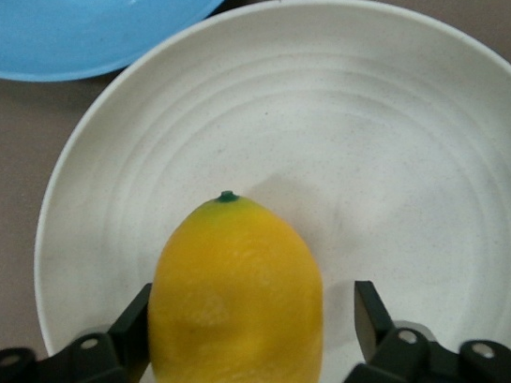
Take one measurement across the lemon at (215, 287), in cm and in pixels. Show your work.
Physical size: about 5.8 cm
Endpoints: (152, 287), (322, 287)
Size in pixels = 322 - 152 = 170 px
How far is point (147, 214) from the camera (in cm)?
16.1
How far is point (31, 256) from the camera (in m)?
0.182
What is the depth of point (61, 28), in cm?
15.2
